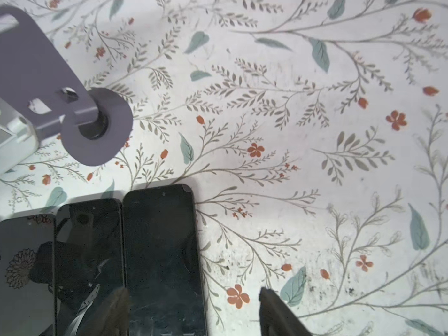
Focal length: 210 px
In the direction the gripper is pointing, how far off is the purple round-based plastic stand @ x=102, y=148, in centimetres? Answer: 16.2 cm
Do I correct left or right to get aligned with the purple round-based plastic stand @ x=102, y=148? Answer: left
